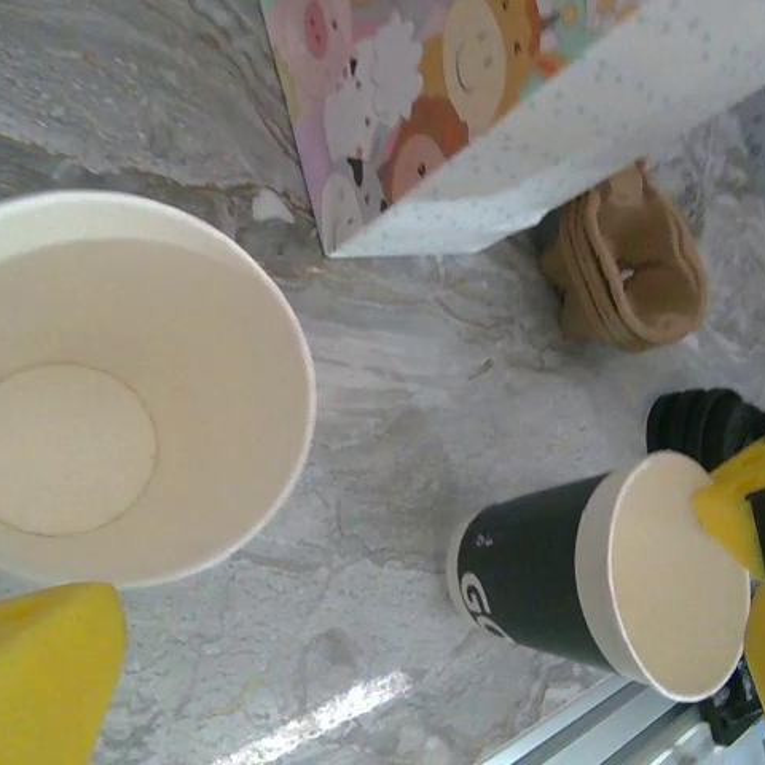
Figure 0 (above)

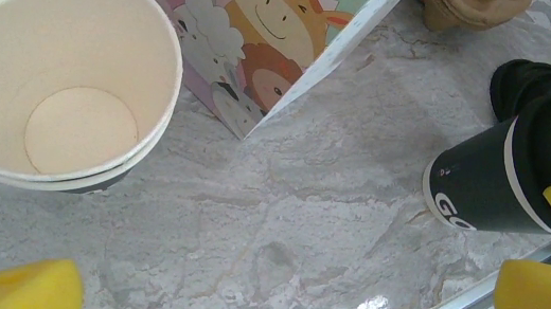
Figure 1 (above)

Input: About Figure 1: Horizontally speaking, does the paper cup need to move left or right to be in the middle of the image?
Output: right
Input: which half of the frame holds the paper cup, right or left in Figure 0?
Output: right
